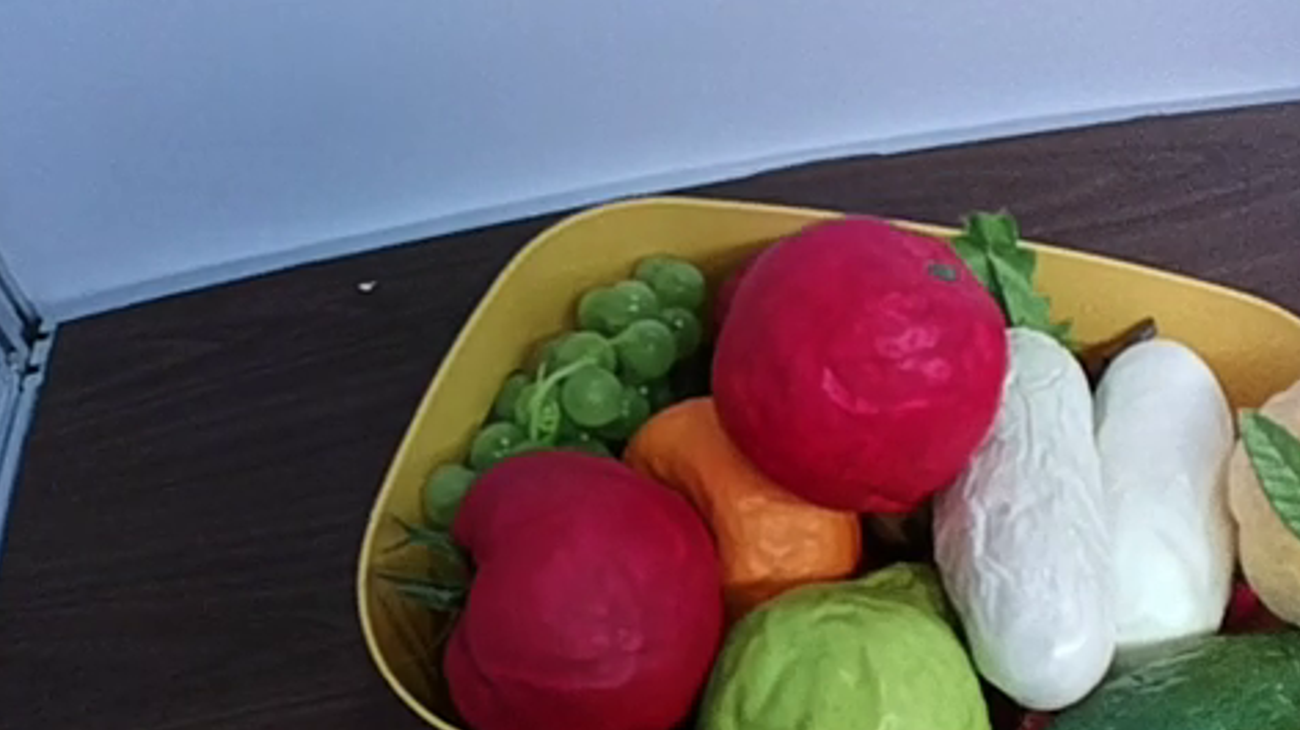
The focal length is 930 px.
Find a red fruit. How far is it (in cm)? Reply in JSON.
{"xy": [582, 643], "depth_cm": 19.0}
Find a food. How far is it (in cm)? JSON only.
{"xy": [1207, 723], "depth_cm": 17.0}
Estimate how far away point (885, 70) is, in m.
0.528
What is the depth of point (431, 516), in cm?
25.9
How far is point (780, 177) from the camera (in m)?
0.524
